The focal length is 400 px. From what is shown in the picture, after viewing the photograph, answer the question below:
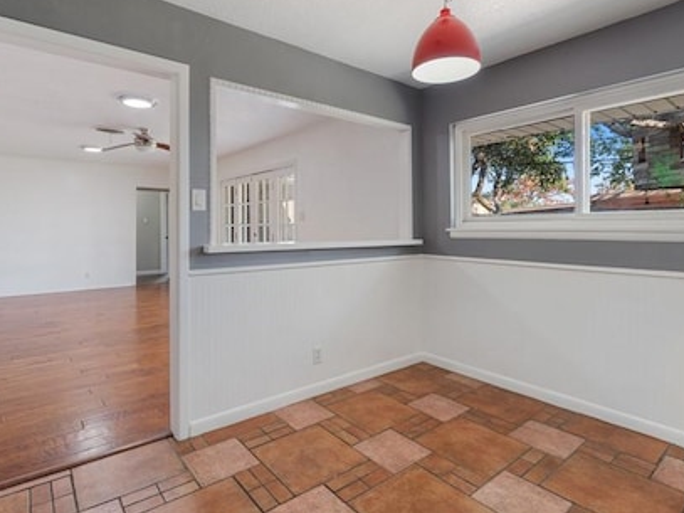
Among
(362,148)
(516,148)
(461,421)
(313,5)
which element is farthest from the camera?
(362,148)

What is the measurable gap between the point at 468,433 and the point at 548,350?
0.87m

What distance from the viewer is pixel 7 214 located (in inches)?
273

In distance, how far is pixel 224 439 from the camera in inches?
94.7

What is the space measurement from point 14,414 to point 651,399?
155 inches

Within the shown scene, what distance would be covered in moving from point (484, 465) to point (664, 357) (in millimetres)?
1231

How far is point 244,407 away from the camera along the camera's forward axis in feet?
8.69

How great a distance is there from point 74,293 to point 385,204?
6393mm

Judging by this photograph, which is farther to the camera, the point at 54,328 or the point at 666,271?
the point at 54,328

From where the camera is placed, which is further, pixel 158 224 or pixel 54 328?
pixel 158 224

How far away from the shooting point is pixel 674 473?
2151 mm

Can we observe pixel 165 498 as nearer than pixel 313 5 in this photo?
Yes

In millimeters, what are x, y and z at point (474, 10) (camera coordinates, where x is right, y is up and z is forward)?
(777, 1458, 2310)

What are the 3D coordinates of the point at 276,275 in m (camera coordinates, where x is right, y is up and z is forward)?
(-0.45, -0.11, 2.74)

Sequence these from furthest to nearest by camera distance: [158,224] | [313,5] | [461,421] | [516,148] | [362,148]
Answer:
[158,224], [362,148], [516,148], [461,421], [313,5]

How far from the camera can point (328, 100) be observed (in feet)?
9.77

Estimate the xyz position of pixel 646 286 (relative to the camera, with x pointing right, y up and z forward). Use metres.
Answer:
(1.78, -0.16, 2.47)

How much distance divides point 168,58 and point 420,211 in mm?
2376

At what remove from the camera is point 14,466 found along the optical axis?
210cm

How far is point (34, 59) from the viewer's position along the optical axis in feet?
9.55

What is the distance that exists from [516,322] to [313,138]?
3.20 meters

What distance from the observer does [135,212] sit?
8381 millimetres

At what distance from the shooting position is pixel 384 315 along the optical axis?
344cm
